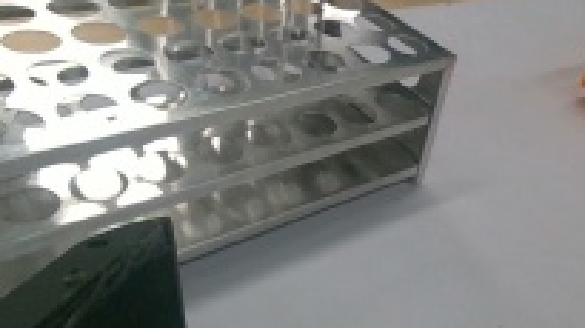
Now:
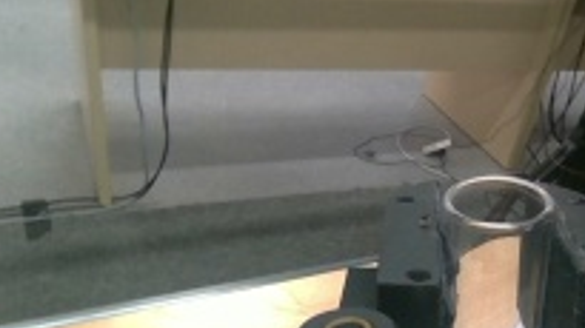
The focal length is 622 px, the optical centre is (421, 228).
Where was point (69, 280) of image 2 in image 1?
out of view
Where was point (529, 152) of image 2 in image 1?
hidden
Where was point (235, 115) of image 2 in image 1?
hidden
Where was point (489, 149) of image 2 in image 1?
hidden
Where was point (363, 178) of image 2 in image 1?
hidden
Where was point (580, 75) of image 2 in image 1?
out of view
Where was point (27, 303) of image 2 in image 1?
out of view
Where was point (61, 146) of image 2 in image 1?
out of view
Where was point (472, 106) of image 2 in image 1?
out of view
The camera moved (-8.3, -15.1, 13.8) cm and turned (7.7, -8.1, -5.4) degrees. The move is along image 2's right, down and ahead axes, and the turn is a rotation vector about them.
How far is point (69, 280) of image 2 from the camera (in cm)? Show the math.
In image 1: out of view, so can't triangulate
Estimated depth ≈ 123.6 cm
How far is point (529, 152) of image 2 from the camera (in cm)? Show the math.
In image 1: hidden, so can't triangulate
Estimated depth ≈ 191.7 cm
